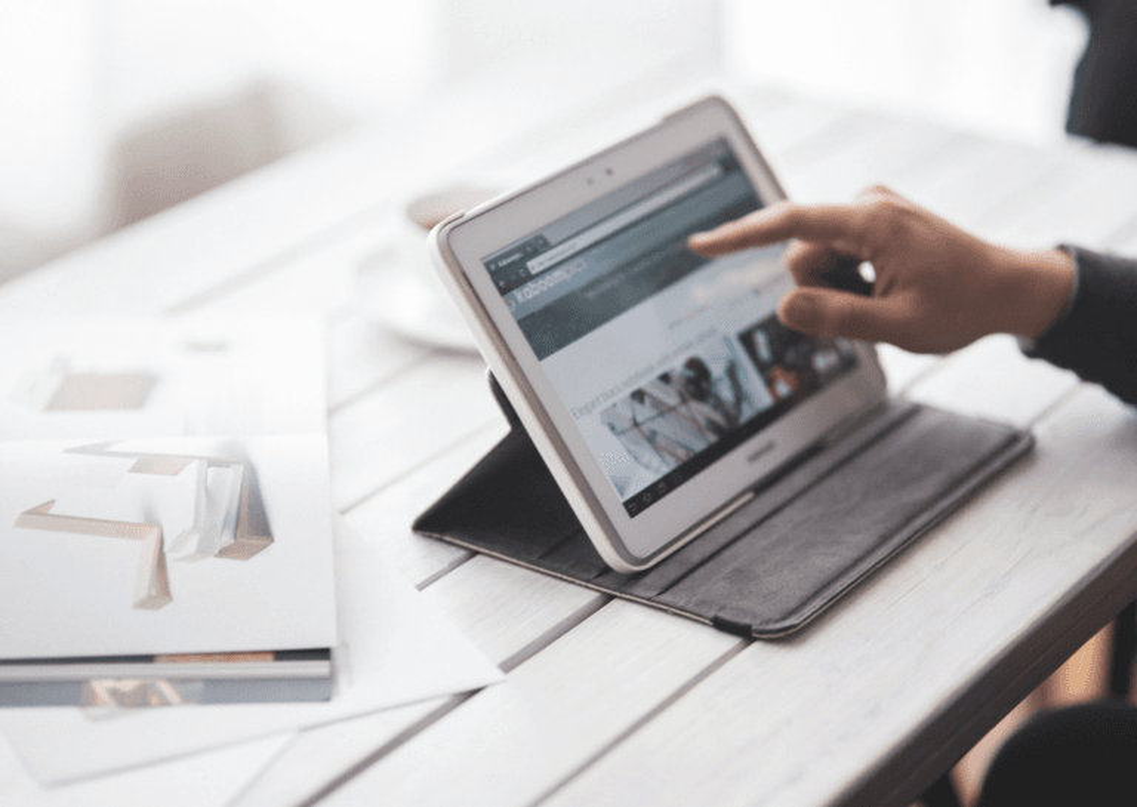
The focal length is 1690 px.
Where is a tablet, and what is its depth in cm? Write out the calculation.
Position in the image: (649, 333)
Edges: (573, 169), (733, 507)
Apparent size = √((733 − 573)² + (507 − 169)²) = 374 px
Physical size ≈ 16.5 cm
Depth = focal length × physical size ÷ apparent size = 1690 × 16.5 ÷ 374 = 74.6 cm
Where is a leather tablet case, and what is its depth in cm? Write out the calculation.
Position in the image: (760, 536)
Edges: (418, 532), (1031, 443)
Apparent size = √((1031 − 418)² + (532 − 443)²) = 619 px
Physical size ≈ 27.0 cm
Depth = focal length × physical size ÷ apparent size = 1690 × 27.0 ÷ 619 = 73.7 cm
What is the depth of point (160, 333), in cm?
85.2
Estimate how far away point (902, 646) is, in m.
0.670
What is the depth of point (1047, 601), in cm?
68.7
